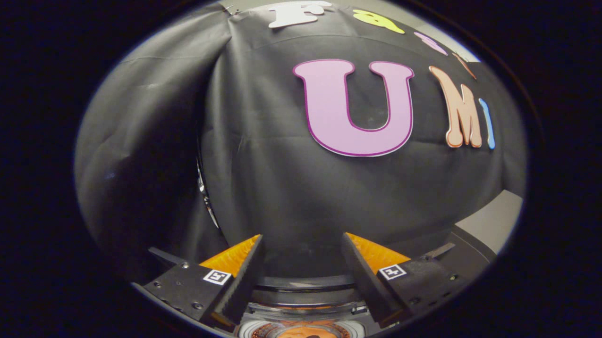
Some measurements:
(1) Is point x=311, y=208 more distant from the camera than 70cm?
A) No
B) Yes
Solution: A)
(2) What depth would a depth sensor at the camera report for the black cloth wall near x=282, y=178?
A) 37.3cm
B) 63.9cm
Solution: A)
(3) Tell me the distance from the viewpoint to point x=203, y=211.
A) 19.8cm
B) 60.5cm
C) 28.7cm
D) 41.7cm
Solution: C)
